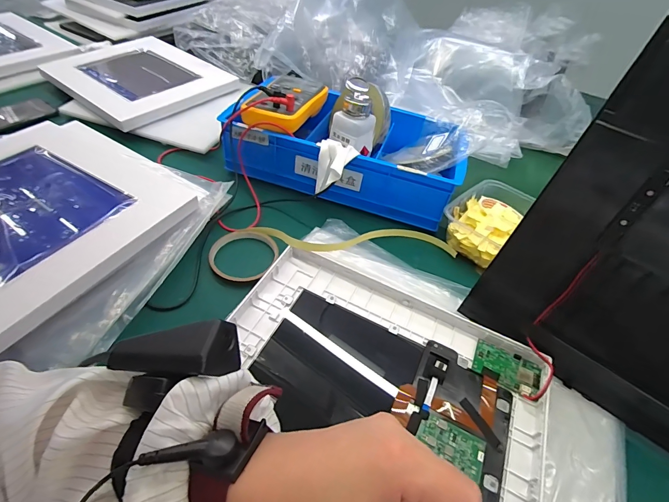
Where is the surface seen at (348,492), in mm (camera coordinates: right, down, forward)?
(5, 95, 143)

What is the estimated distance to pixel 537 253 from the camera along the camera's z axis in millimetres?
342

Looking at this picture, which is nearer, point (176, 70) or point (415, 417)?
point (415, 417)

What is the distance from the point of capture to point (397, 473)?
0.144 m

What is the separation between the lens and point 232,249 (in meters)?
0.461

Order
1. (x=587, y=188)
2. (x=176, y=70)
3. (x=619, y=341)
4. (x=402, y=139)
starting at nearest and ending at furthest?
(x=587, y=188) < (x=619, y=341) < (x=402, y=139) < (x=176, y=70)

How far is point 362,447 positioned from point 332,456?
14 millimetres

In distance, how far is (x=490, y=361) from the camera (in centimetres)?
37.2

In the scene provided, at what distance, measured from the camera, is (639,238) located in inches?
11.96

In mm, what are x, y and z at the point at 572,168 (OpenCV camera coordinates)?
(198, -69, 303)

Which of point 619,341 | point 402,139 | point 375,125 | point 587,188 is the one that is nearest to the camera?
point 587,188

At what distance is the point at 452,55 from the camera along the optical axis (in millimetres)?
735

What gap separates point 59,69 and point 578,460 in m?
0.991

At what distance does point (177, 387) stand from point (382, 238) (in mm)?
359

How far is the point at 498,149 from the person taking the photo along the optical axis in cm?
69.7

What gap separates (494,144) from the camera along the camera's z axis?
0.708 m

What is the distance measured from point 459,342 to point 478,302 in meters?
0.048

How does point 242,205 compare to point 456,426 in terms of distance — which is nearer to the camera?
point 456,426

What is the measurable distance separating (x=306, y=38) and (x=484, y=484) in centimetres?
69.5

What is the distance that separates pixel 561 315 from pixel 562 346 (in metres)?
0.033

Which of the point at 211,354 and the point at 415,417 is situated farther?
the point at 415,417

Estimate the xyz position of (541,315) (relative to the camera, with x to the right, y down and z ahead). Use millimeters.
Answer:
(204, 64, 361)

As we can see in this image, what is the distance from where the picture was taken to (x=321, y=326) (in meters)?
0.972
